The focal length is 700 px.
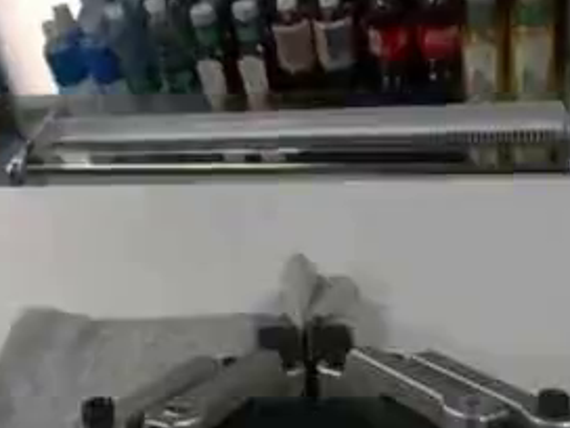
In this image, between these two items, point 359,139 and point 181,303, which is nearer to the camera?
point 181,303

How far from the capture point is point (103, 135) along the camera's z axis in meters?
1.232

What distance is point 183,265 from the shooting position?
27.1 cm

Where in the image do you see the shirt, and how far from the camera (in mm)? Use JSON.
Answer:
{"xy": [59, 401], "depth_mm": 225}

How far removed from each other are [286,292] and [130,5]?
1.007 meters

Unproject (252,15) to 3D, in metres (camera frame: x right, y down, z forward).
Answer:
(-0.051, -0.309, 1.075)

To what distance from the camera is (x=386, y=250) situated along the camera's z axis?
0.254m

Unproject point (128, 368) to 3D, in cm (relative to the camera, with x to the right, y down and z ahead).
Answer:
(-5.1, 5.0, 22.7)

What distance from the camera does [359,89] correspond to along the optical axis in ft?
3.581

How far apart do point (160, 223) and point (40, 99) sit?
199.9 cm

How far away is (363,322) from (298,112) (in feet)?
3.015

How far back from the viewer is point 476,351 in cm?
21.0

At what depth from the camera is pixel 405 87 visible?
3.510ft

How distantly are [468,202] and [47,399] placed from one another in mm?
165

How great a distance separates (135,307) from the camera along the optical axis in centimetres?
25.6

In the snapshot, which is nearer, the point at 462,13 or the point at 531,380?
the point at 531,380

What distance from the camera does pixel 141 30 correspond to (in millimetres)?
1143

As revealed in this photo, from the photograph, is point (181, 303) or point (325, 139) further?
point (325, 139)
